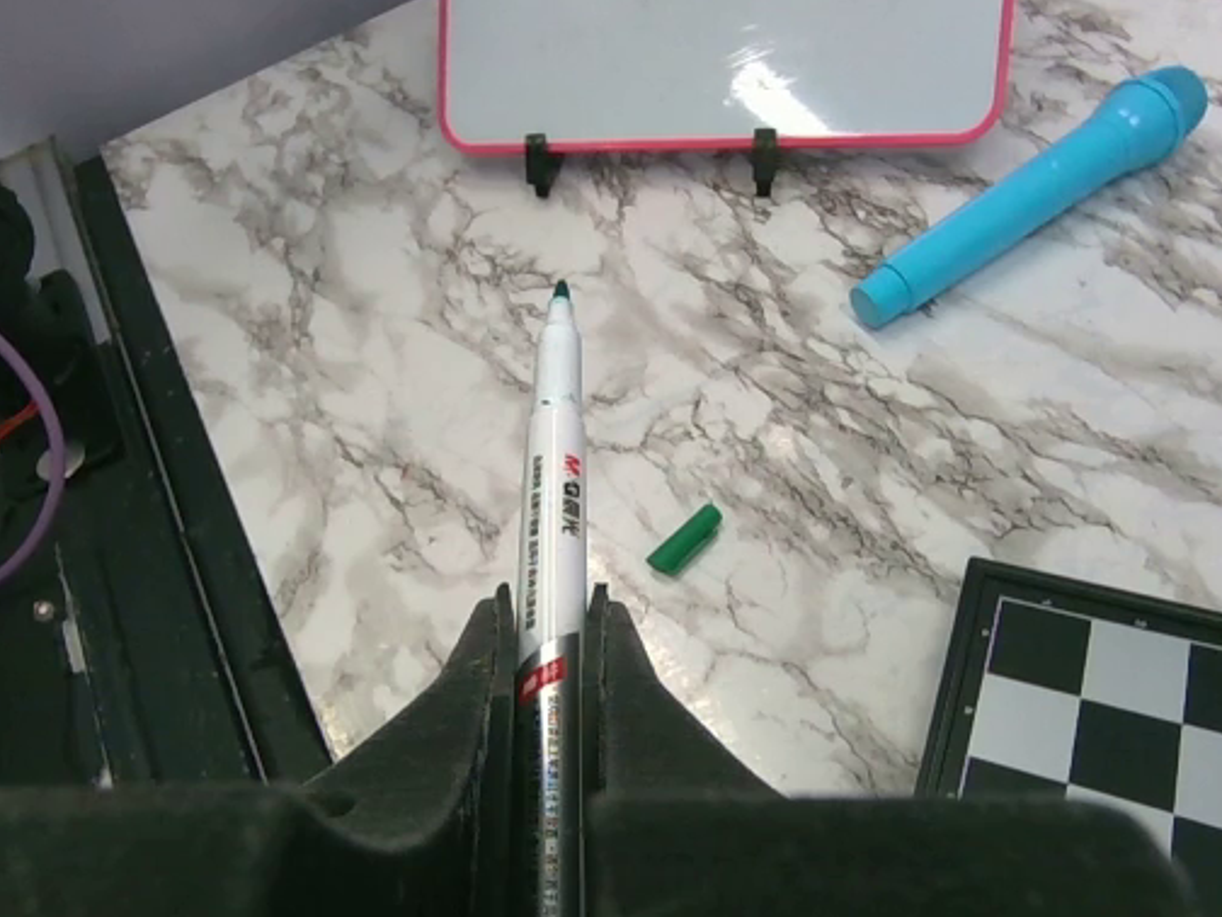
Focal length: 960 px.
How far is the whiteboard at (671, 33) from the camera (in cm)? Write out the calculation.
Physical size ≈ 34.7 cm
Edge pixels: (442, 33), (1009, 33)
Apparent size = 1009 - 442 = 567 px
Depth = focal length * physical size / apparent size = 960 * 34.7 / 567 = 58.8 cm
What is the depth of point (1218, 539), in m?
0.414
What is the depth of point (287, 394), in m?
0.568
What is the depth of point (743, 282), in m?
0.551
